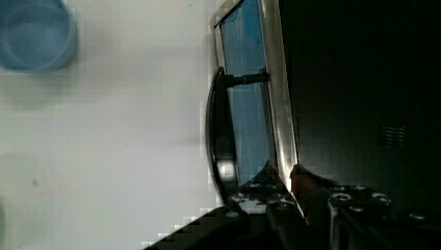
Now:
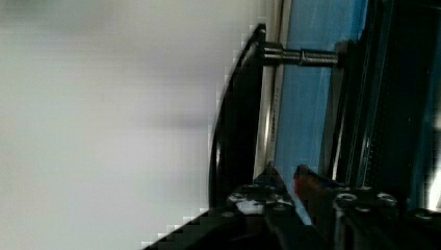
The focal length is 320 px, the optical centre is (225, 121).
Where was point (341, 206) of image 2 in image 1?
on the gripper
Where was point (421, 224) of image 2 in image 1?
on the gripper
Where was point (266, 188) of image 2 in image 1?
on the gripper
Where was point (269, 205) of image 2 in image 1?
on the gripper
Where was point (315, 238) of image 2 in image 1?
on the gripper
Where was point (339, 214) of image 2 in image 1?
on the gripper
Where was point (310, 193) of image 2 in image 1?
on the gripper
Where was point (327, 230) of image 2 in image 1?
on the gripper
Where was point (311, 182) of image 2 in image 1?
on the gripper
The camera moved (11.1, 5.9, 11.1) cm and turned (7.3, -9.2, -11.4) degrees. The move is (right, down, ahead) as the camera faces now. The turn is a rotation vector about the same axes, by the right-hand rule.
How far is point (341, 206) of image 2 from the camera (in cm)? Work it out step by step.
Same point in image 1: it moves with the camera, so can't triangulate
Depth ~ 11.4 cm
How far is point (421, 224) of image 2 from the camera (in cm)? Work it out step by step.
Same point in image 1: it moves with the camera, so can't triangulate
Depth ~ 10.2 cm
